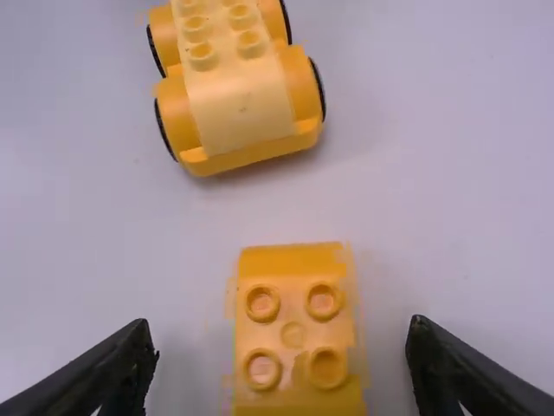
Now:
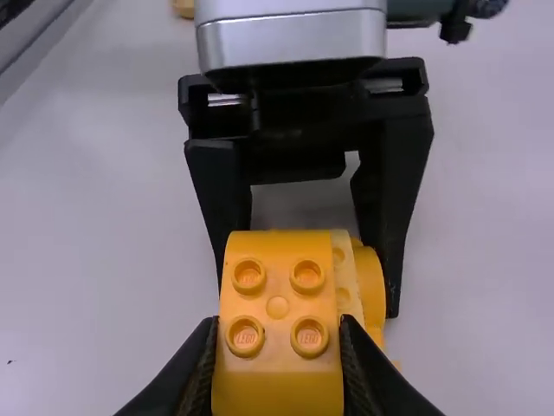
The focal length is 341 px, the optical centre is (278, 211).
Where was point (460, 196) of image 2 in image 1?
out of view
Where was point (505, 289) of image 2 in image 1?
[411, 12]
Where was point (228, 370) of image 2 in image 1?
moved
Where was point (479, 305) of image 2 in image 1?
[391, 28]
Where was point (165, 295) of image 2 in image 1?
[111, 92]
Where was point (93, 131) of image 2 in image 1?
out of view
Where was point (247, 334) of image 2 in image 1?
moved
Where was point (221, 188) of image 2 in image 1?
out of view
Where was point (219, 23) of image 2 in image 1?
moved
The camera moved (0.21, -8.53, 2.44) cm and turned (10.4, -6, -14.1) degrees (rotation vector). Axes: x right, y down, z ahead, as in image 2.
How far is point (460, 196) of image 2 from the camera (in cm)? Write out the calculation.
In image 1: out of view, so can't triangulate
Depth by eye ~ 19.3 cm
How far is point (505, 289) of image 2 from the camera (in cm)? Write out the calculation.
In image 1: (411, 12)
Lens distortion: small
Without the rotation = (411, 12) rotated by (-10.4, 6, 14.1) degrees = (479, 120)
Shift in y = 120 - 289 = -169 px
Pixels from centre = 120 - 211 = -91 px
Depth = (focal length * move down - pixels from centre * move ahead) / shift = (341 * (-8.53) - (-91) * 2.44) / (-169) = (-2908.73 - (-222.04)) / (-169) = -2686.69 / (-169) = 15.9 cm
